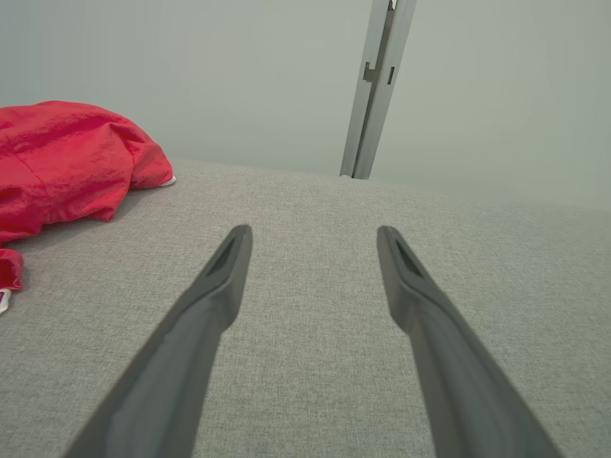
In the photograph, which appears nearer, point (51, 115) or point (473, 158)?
point (51, 115)

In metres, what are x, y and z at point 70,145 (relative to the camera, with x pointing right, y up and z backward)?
(-0.216, 0.077, -0.275)

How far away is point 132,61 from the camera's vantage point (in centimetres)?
60.7

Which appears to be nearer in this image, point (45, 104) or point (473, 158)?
point (45, 104)

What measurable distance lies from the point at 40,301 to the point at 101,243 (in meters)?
0.07

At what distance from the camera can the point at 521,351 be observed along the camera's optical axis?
0.23 meters

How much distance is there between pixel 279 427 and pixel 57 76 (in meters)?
0.80

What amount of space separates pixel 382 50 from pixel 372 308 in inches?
23.12

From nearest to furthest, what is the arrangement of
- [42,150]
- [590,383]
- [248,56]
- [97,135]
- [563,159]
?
[590,383] < [42,150] < [97,135] < [248,56] < [563,159]

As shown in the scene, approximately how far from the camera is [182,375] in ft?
0.20

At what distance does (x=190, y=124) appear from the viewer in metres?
0.69

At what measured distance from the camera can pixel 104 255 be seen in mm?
256

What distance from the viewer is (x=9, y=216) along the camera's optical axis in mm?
230

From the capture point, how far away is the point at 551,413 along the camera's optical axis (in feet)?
0.64

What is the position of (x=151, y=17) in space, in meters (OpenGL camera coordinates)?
(-0.295, 0.407, -0.564)

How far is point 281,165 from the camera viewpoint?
74.5 cm

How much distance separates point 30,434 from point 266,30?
662 millimetres
